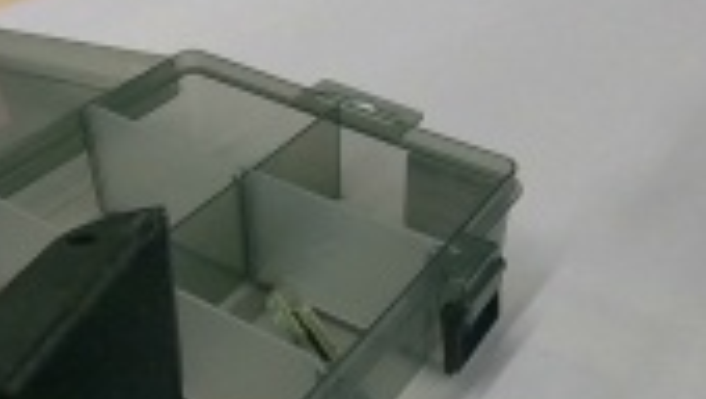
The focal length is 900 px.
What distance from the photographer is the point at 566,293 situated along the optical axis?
27.6 centimetres

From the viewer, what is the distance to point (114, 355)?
73 millimetres

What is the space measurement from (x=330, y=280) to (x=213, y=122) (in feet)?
0.31

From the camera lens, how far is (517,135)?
35.0 cm

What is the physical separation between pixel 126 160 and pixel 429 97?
13.8 centimetres

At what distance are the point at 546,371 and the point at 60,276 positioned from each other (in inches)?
7.75

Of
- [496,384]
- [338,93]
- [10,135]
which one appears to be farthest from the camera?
[10,135]

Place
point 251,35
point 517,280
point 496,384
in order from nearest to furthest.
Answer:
1. point 496,384
2. point 517,280
3. point 251,35

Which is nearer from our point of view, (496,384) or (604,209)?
(496,384)

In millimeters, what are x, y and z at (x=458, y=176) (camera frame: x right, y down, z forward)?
(33, -7, 273)

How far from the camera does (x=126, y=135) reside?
279 mm

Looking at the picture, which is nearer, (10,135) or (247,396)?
(247,396)

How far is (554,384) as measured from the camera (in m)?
0.25

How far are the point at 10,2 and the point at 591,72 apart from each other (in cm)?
30.4

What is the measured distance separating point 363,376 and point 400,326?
17 mm

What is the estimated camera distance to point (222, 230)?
0.26 m

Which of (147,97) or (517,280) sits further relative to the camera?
(147,97)

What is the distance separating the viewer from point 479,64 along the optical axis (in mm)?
397

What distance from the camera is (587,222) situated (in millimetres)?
304

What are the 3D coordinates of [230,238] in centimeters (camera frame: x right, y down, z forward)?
(-3.4, 1.1, 26.2)

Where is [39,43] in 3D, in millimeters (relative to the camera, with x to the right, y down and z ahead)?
(-124, -62, 370)

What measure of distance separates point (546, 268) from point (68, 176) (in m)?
0.15

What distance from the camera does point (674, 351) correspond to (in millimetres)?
255
